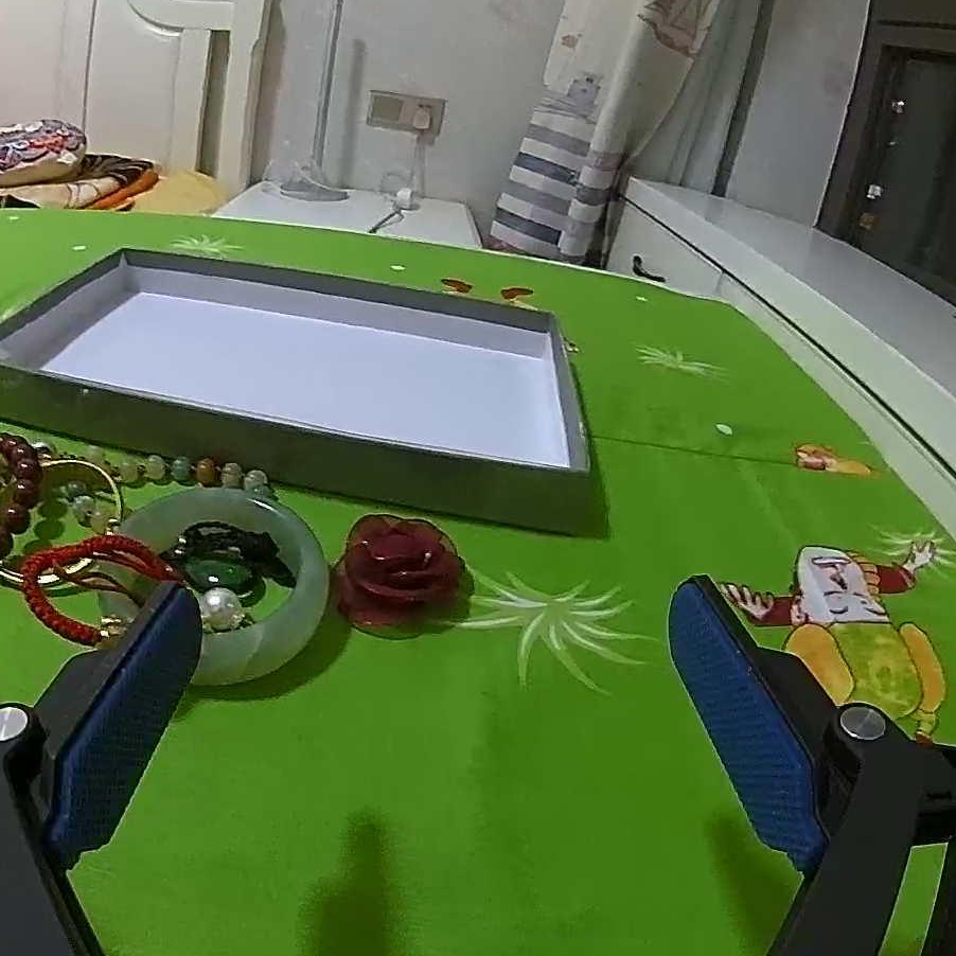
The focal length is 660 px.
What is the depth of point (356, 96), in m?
1.380
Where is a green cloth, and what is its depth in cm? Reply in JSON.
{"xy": [370, 844], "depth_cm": 14.7}
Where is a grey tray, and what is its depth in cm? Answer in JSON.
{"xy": [335, 384], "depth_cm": 34.4}
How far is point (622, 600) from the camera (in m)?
0.240
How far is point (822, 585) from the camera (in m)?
0.257
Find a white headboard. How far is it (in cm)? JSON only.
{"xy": [47, 16], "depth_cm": 117.8}
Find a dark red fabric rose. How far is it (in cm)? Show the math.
Pixel: (400, 570)
Opposite edges: (334, 570), (464, 570)
Size in the image = 464 - 334 = 130 px
True size ~ 4.5 cm
Distance from the camera = focal length * true size / size in the image = 660 * 4.5 / 130 = 22.8 cm
